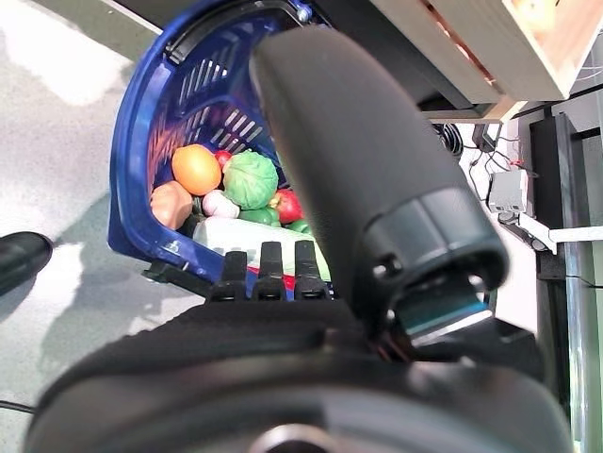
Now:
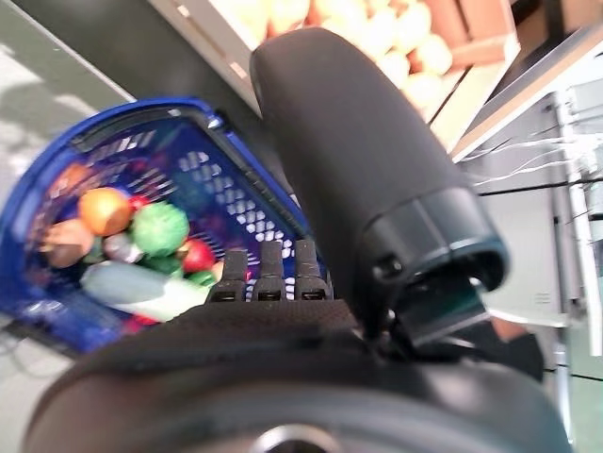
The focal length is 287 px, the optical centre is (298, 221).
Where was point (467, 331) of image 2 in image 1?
on the gripper
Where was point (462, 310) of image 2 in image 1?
on the gripper
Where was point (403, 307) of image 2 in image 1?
on the gripper
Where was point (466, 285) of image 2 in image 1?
on the gripper
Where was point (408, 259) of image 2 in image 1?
on the gripper
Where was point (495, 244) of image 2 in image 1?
on the gripper
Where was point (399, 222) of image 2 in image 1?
on the gripper
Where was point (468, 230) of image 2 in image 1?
on the gripper
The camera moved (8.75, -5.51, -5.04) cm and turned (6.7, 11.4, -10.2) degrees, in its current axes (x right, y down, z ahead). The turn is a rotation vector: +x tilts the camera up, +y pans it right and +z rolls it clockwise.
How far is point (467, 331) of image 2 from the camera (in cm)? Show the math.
In image 1: it moves with the camera, so can't triangulate
Estimated depth ≈ 5.5 cm
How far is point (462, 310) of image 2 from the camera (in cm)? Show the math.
In image 1: it moves with the camera, so can't triangulate
Estimated depth ≈ 5.5 cm
